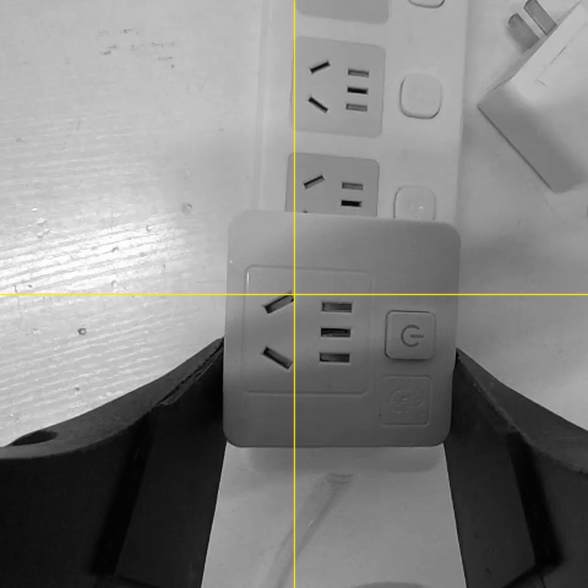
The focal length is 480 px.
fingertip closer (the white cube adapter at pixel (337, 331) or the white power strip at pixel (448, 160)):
white cube adapter
